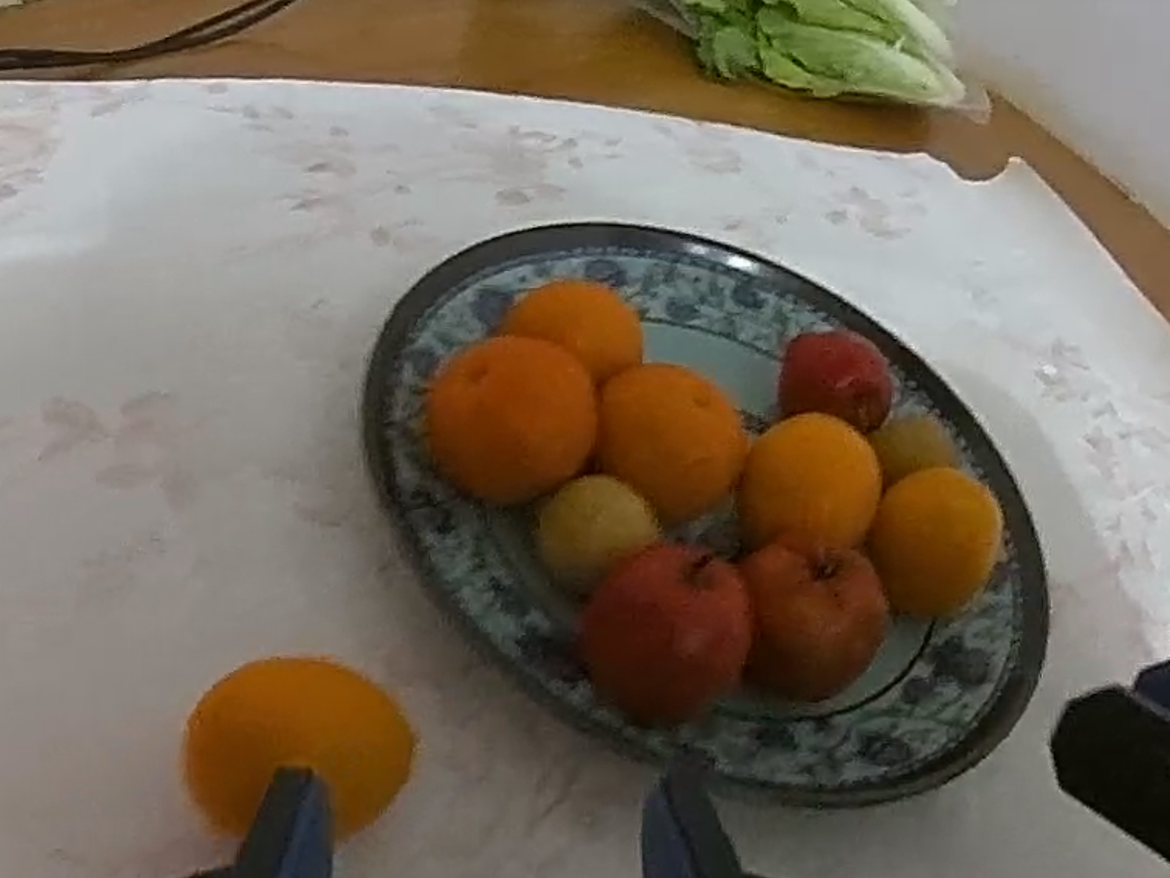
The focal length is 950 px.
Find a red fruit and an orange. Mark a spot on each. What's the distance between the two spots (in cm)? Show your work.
Red fruit: at (814, 603), depth ≈ 17.0 cm
Orange: at (505, 408), depth ≈ 18.6 cm
Difference in the image plane ≈ 6.9 cm
Depth difference = 18.6 − 17.0 = 1.6 cm
Straight-line distance = √(difference in the image plane² + depth difference²) = √(6.9² + 1.6²) = 7.1 cm
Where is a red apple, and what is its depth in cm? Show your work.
Location: (669, 617)
Edges: (665, 544), (665, 723)
Span in pixels = 723 − 544 = 179 px
Actual span ≈ 3.3 cm
Depth = focal length × actual span / span in pixels = 950 × 3.3 / 179 = 17.5 cm
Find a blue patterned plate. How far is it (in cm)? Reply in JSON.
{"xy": [944, 694], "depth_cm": 19.5}
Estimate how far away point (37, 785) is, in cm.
15.1
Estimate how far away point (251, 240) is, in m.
0.254
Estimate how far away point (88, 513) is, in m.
0.188
